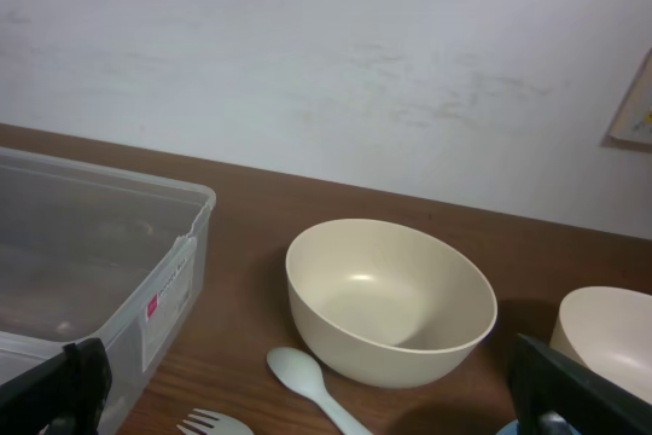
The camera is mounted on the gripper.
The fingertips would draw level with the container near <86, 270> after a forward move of 24.0 cm.
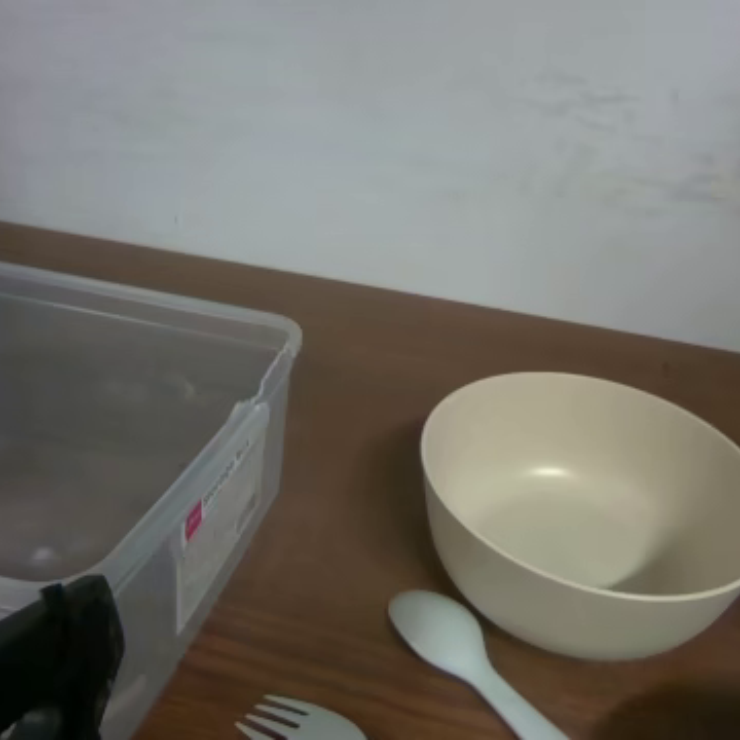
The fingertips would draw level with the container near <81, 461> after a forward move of 23.9 cm.
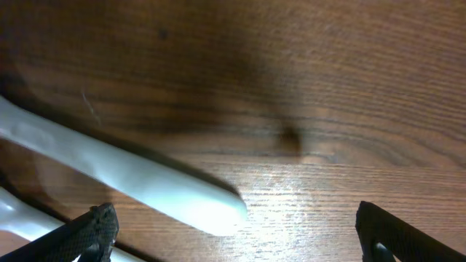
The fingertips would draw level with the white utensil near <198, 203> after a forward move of 1.4 cm.
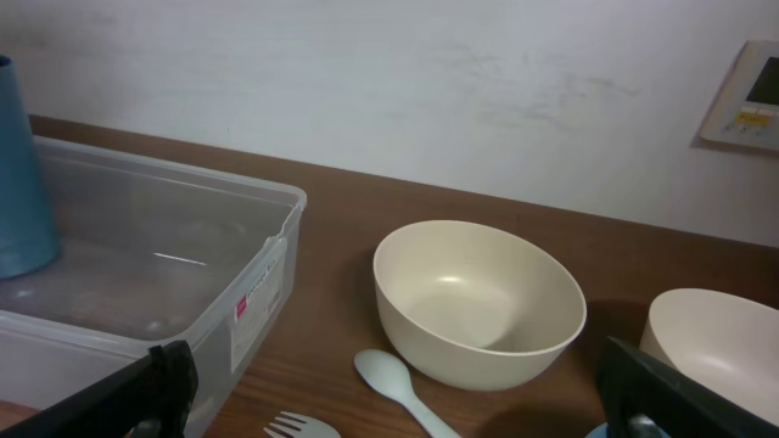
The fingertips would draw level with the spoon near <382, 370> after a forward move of 14.8 cm.
